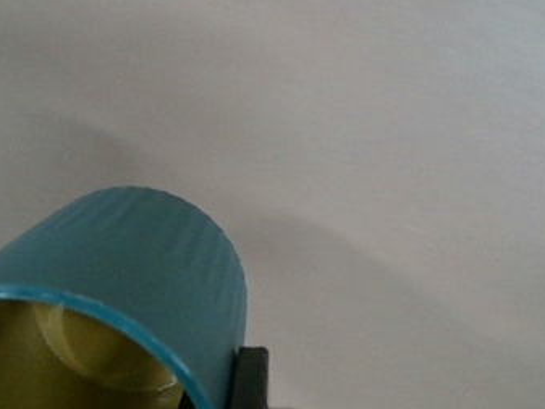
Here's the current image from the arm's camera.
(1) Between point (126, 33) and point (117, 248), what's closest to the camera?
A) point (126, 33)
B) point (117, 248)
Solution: B
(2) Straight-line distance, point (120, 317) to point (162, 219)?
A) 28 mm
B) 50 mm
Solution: B
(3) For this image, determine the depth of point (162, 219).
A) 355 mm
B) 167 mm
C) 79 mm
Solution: B
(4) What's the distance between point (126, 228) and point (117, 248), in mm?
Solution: 12 mm
